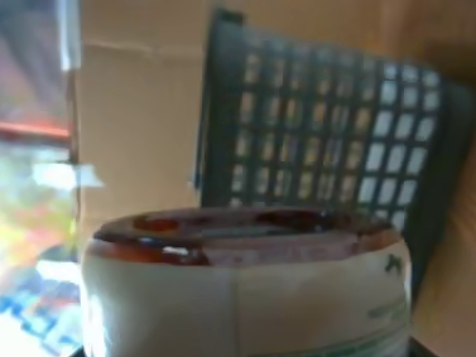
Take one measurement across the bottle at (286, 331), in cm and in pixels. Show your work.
Actual span ≈ 6.0 cm
Edge pixels: (83, 331), (408, 331)
Span in pixels = 408 − 83 = 325 px
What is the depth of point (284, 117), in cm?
39.3
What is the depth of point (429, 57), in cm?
54.2
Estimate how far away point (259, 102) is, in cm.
38.6
